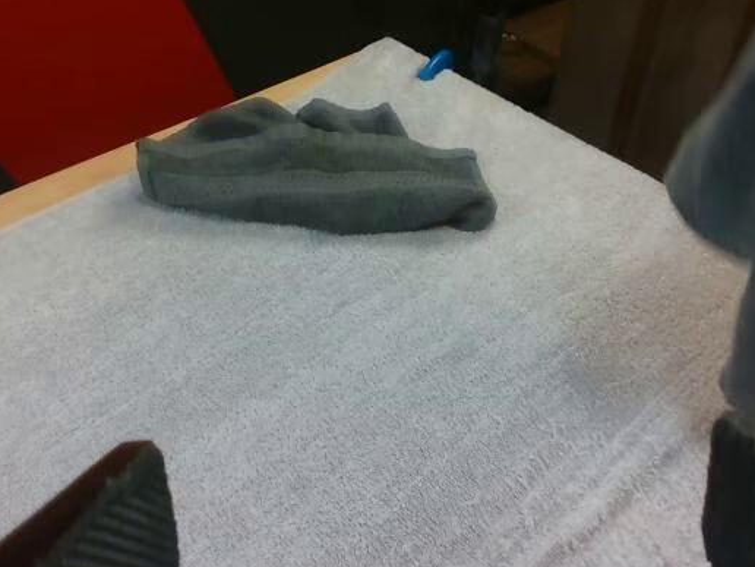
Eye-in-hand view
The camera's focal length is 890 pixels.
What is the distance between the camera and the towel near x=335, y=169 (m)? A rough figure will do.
0.69 meters

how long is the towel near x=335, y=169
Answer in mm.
268 millimeters

